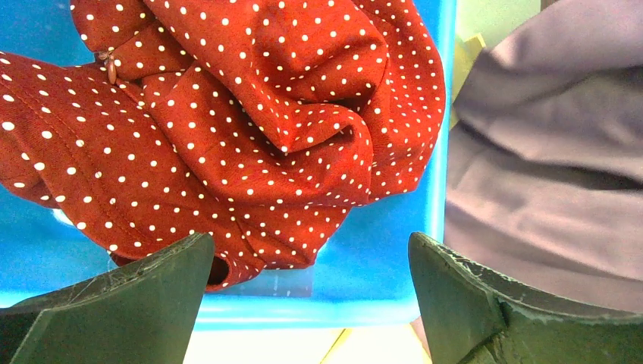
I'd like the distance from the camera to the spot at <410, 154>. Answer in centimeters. 24.5cm.
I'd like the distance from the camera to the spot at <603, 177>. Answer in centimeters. 33.6cm.
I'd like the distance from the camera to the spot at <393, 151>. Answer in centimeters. 23.0cm.
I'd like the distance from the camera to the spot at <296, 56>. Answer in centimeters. 21.8cm.
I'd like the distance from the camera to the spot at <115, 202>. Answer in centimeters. 18.7cm.
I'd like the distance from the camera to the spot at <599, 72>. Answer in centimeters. 30.2cm.
